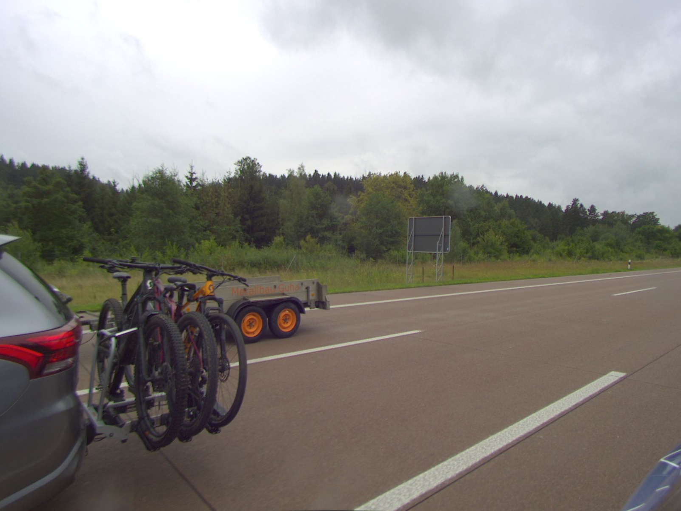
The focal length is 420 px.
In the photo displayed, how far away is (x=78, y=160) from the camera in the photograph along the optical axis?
203 ft

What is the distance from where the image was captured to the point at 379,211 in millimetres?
45961

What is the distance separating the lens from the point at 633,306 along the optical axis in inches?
479

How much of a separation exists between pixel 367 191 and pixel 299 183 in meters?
9.16

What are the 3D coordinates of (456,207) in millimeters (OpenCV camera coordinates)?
(16951, -6784, 62116)

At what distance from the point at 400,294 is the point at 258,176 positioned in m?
49.8

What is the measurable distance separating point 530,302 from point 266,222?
5108 centimetres

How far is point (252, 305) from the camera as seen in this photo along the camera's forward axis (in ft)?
23.8

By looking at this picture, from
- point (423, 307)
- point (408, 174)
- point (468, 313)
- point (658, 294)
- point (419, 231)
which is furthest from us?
point (408, 174)

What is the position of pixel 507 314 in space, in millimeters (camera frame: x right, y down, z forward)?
(4054, 1367, 10347)

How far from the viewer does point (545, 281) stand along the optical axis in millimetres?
22418

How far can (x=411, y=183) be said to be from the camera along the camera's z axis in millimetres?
56779

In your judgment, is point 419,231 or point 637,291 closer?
point 637,291

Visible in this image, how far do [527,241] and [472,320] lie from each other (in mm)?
76887

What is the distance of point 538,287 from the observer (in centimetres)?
1872

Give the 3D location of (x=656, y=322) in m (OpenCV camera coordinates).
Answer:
(6.91, 1.40, 9.37)

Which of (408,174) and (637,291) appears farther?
(408,174)

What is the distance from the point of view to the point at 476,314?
1032 cm

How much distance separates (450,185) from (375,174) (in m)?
11.9

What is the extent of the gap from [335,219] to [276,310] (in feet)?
130

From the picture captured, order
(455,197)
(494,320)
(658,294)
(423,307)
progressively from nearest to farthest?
(494,320) → (423,307) → (658,294) → (455,197)

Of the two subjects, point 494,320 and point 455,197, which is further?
point 455,197

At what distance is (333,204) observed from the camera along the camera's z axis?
153 ft
